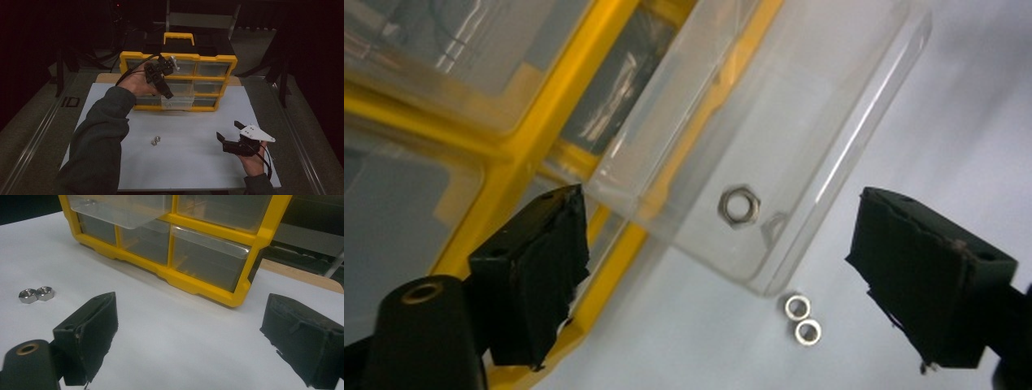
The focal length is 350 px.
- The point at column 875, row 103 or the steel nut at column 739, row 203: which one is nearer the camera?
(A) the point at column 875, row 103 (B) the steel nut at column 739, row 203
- A
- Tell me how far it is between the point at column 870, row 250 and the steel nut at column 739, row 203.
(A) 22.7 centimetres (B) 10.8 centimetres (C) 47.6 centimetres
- A
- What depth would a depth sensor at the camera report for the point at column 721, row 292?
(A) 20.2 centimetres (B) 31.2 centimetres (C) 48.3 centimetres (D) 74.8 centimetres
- B
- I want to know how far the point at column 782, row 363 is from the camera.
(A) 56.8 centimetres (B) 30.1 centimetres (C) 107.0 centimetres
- B
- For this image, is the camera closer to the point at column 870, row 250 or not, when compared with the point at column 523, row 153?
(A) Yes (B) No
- A
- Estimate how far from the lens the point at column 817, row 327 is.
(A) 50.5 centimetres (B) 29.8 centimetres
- B
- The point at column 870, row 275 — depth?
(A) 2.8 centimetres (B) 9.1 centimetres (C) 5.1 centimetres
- B
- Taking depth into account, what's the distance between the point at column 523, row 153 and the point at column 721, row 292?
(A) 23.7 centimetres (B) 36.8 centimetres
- A
